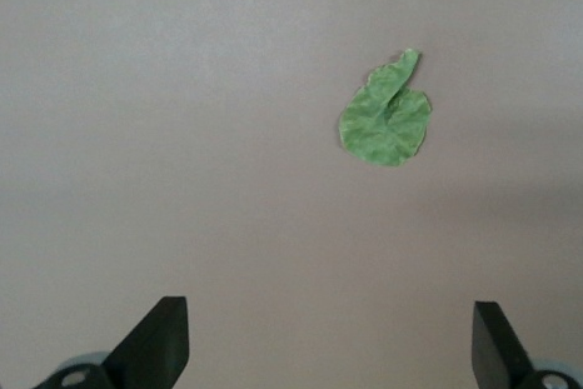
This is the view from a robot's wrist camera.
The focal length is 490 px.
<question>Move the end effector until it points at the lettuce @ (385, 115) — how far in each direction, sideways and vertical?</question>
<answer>39 millimetres right, then 56 millimetres up</answer>
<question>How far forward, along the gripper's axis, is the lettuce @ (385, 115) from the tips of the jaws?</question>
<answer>441 millimetres</answer>
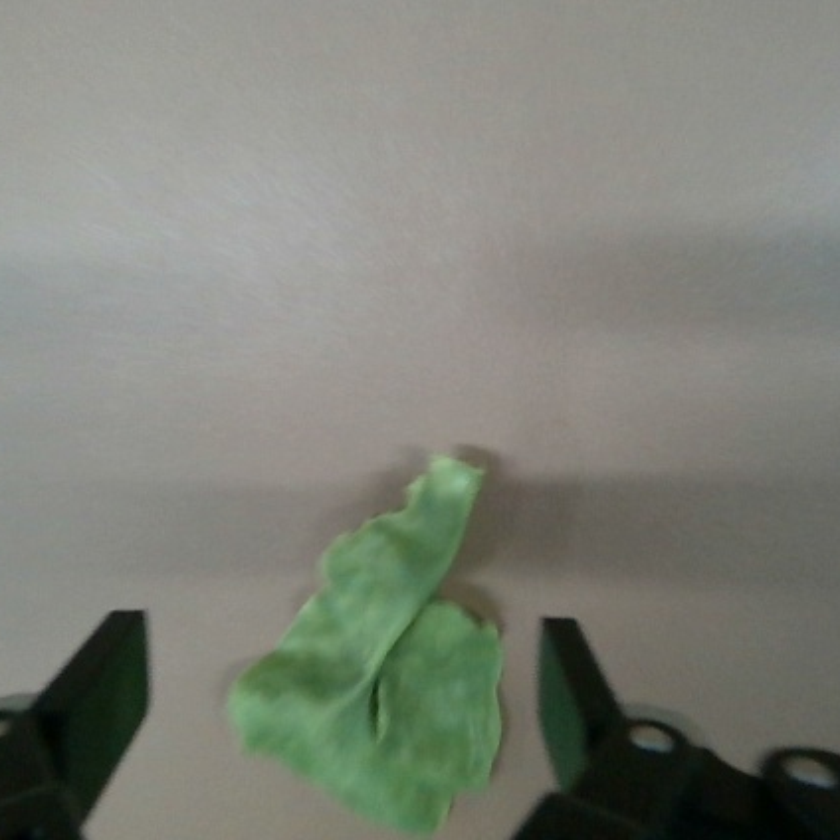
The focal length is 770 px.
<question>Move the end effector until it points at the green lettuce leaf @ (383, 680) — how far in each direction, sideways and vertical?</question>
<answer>7 millimetres right, then 57 millimetres down</answer>
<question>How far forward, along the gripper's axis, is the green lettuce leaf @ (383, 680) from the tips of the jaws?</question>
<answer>105 millimetres</answer>
